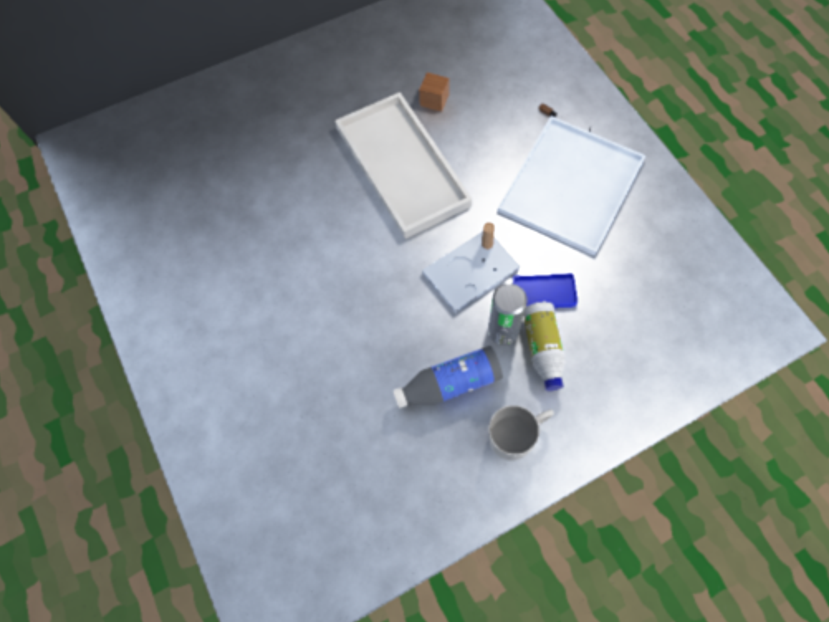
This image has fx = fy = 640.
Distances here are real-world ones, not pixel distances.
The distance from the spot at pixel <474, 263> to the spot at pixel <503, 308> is 189mm.
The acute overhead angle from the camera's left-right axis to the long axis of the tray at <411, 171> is 62°.
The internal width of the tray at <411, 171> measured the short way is 125mm.
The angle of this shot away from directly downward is 24°.
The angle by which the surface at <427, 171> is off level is 0°.
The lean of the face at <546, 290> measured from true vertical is 90°.
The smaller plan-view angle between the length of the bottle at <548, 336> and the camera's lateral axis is 83°.
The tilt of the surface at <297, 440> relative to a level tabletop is 0°.
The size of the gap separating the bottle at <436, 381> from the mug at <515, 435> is 52mm.
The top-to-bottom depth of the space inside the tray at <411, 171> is 17mm.
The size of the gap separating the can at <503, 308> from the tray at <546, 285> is 21mm.
